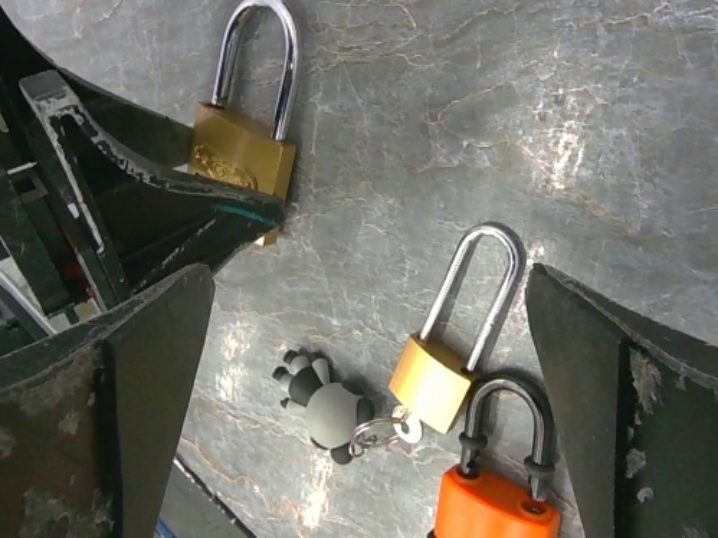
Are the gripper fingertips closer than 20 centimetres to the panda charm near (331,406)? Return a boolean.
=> true
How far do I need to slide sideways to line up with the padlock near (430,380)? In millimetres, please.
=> right by 22 millimetres
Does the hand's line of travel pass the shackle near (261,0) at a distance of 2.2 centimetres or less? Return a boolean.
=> false
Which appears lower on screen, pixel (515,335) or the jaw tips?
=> pixel (515,335)
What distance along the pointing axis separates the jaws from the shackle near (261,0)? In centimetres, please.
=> 16.1 centimetres
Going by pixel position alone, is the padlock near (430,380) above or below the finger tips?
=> below
